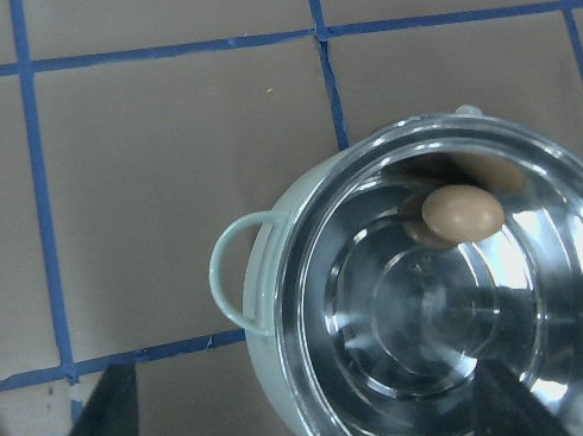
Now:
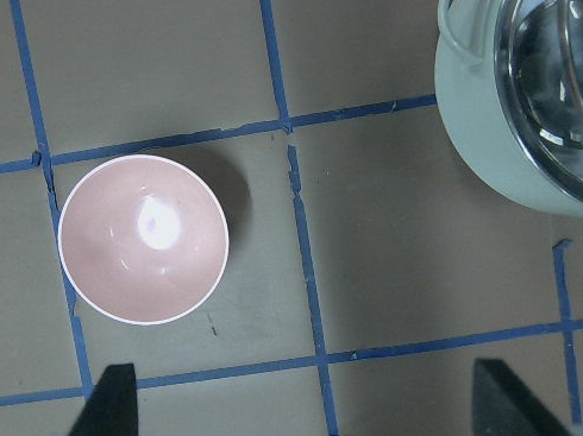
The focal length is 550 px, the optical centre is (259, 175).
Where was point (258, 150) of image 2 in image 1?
[31, 410]
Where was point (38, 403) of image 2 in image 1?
out of view
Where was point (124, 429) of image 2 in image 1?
on the gripper
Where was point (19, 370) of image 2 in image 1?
out of view
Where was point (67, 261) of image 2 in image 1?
out of view
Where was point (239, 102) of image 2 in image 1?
[7, 346]
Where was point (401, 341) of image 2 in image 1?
out of view
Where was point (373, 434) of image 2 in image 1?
out of view
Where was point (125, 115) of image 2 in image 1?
out of view
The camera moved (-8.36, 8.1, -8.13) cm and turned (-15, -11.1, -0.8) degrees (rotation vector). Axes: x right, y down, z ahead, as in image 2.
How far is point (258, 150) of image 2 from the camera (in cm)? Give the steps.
In image 1: (31, 410)
Lens distortion: small
Without the rotation = (31, 410) rotated by (15, 11.1, 0.8) degrees = (157, 243)
Shift in x = 157 − 258 = -101 px
Pixels from centre = 157 − 259 = -102 px
Depth = (focal length × move right − pixels from centre × move ahead) / shift = (550 × (-8.36) − (-102) × (-8.13)) / (-101) = (-4598 − 829.26) / (-101) = -5427.26 / (-101) = 53.7 cm
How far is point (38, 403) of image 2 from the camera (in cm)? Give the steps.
In image 1: out of view, so can't triangulate
Estimated depth ≈ 56.7 cm
